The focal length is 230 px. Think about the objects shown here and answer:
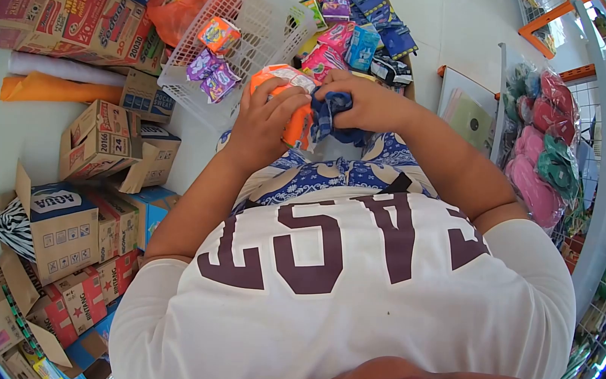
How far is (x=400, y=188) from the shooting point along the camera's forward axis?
12.66 inches

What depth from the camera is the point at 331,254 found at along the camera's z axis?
171 millimetres

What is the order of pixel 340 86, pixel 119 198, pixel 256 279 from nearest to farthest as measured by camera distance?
pixel 256 279
pixel 340 86
pixel 119 198

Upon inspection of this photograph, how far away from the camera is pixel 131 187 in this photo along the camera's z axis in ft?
2.694

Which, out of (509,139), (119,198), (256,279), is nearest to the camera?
(256,279)

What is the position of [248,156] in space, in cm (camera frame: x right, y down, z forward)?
(-7.5, -4.6, 31.4)

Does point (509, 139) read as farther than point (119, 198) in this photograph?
No

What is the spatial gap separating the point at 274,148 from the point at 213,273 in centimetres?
20.3

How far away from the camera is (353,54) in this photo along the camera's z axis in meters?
0.611

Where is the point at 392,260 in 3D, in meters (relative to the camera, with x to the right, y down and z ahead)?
(0.068, 0.055, 0.161)

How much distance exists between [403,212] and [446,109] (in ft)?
3.146

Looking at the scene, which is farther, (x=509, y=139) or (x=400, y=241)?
(x=509, y=139)

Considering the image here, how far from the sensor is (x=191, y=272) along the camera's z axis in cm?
17.8

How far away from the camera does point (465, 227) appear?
16.5 cm

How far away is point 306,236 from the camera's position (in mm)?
177

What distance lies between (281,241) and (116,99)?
1.013 m

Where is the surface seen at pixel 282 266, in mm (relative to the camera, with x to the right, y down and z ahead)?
(-15, 58, 167)

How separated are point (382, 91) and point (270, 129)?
0.151 m

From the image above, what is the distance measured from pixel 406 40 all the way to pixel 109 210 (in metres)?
1.342

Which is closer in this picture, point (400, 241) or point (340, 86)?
point (400, 241)

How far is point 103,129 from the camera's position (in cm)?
55.4

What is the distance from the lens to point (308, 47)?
695mm

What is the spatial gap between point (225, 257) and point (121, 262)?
102.7cm
